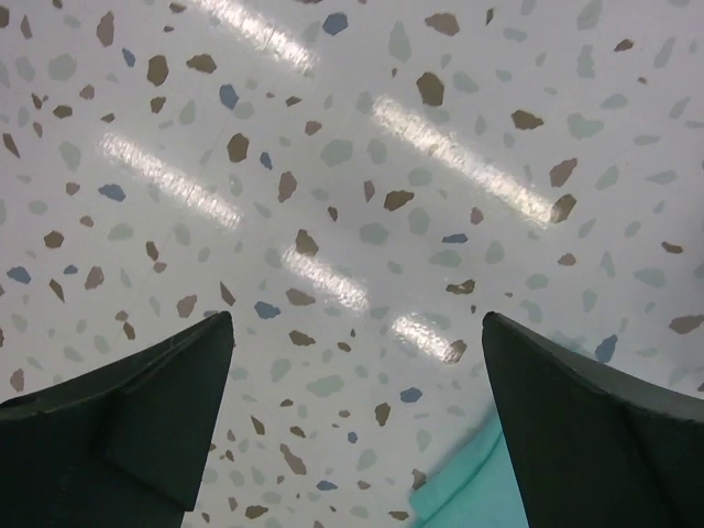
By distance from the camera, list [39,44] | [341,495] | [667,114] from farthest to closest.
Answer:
[341,495]
[39,44]
[667,114]

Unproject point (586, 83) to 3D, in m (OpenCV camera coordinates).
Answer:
(0.137, -0.113, 0.259)

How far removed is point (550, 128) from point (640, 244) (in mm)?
96

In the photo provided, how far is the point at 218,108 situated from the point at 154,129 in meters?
0.047

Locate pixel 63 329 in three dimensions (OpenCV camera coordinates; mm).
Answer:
(-228, 45, 328)

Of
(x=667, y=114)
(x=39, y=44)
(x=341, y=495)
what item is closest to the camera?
(x=667, y=114)

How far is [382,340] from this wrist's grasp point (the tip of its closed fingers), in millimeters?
162

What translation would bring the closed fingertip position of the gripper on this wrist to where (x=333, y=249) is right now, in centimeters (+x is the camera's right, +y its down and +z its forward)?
(-1.7, -3.3, 14.6)

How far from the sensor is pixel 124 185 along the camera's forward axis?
298 millimetres

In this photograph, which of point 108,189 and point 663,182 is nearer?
point 663,182

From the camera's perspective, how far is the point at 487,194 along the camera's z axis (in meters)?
0.279

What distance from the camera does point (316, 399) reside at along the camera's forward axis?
323 millimetres

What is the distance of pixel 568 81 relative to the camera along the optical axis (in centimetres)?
25.9

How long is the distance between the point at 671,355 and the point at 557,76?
20.1 cm

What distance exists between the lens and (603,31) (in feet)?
0.825

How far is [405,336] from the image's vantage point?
30.5 centimetres

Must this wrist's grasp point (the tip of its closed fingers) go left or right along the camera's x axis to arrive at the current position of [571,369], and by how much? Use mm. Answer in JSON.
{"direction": "right", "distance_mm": 47}

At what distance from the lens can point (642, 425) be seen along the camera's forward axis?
0.213 ft

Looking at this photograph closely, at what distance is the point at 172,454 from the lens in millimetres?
101

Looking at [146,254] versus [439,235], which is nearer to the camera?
[439,235]

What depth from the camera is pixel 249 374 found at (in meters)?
0.323

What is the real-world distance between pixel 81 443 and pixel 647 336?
1.068ft

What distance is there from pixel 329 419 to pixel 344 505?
0.077 meters

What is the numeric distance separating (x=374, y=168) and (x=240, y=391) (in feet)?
0.629

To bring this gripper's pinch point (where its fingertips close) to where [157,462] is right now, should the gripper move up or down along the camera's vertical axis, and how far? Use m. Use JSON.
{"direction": "down", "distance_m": 0.024}

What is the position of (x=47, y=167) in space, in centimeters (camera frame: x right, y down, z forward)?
(-22.0, -7.2, 30.0)
